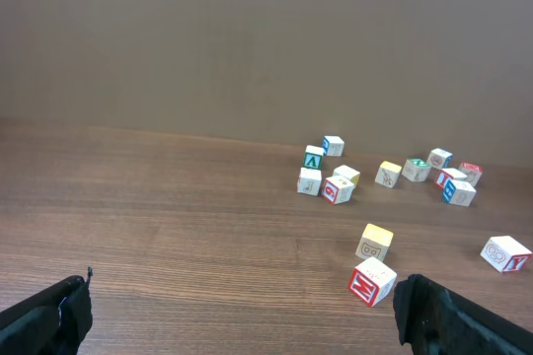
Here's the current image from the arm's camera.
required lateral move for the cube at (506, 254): right
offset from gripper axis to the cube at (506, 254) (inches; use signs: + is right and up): [12, -7]
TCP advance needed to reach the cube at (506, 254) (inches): 9
